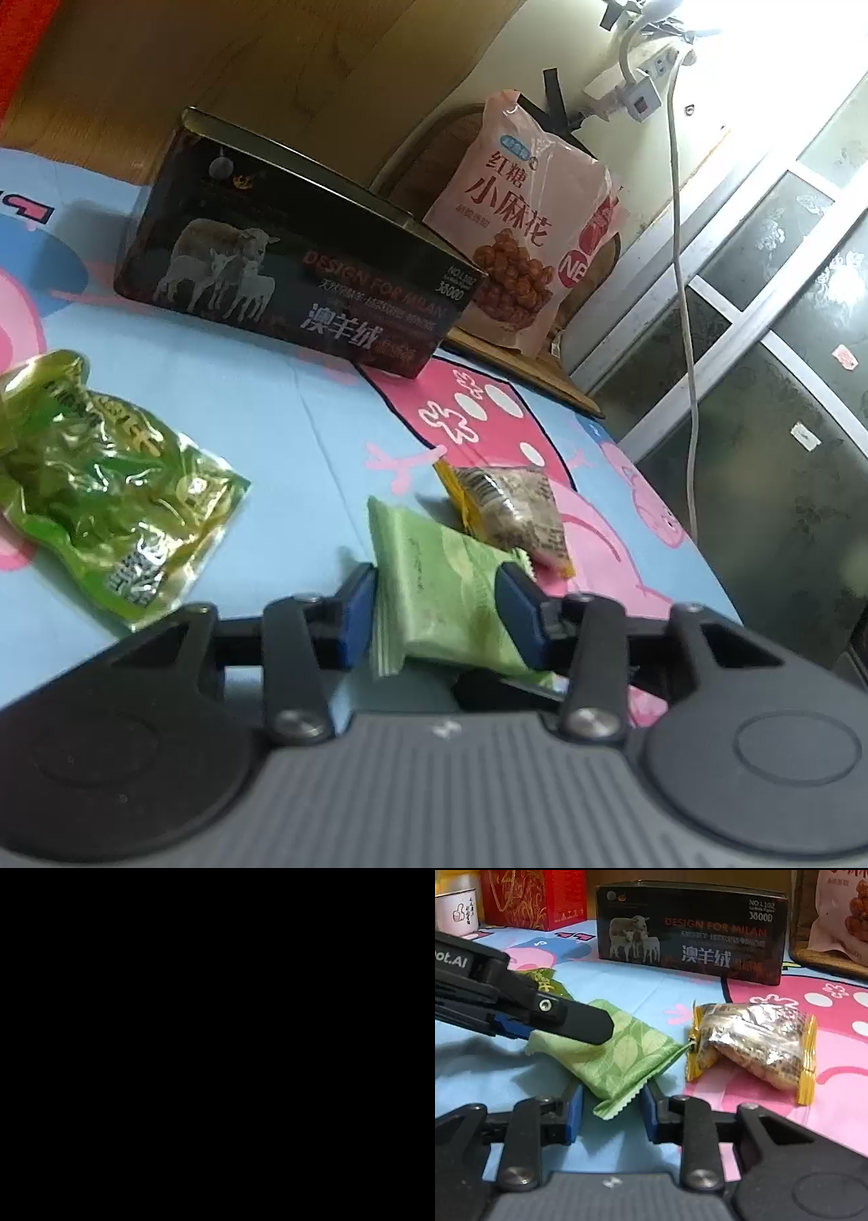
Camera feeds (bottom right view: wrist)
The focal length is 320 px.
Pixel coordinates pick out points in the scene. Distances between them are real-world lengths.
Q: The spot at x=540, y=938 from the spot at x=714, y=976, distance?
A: 277 millimetres
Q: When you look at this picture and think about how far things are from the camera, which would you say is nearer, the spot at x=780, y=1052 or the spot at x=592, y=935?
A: The spot at x=780, y=1052
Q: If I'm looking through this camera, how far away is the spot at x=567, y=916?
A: 509 millimetres
